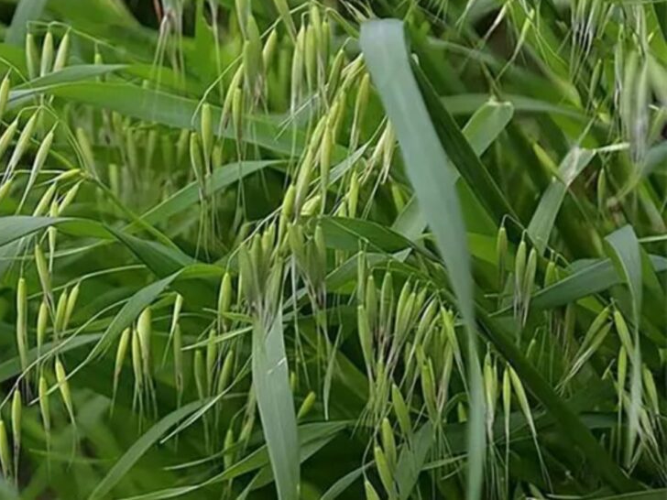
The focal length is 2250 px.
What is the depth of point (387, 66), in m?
0.50
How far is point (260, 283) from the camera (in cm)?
53.7
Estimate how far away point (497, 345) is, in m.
0.55
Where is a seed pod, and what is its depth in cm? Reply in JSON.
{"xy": [22, 321], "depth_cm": 57.5}
